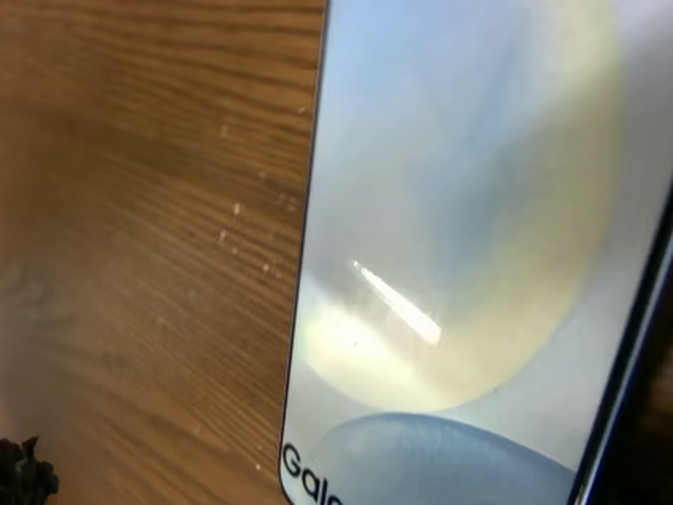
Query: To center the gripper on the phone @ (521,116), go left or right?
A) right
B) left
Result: A
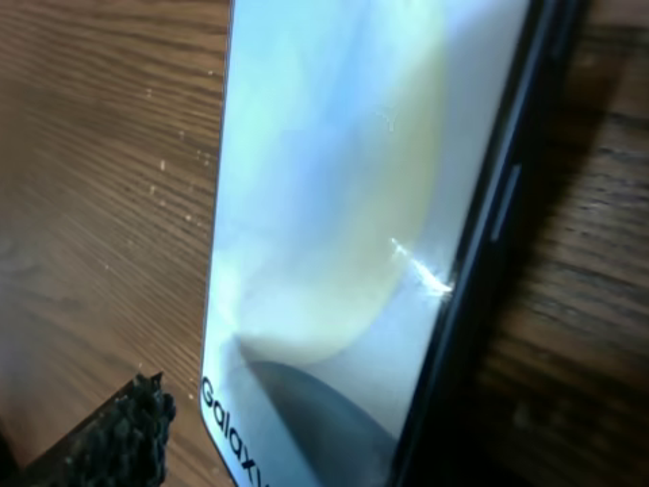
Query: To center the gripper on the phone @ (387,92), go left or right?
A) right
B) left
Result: A
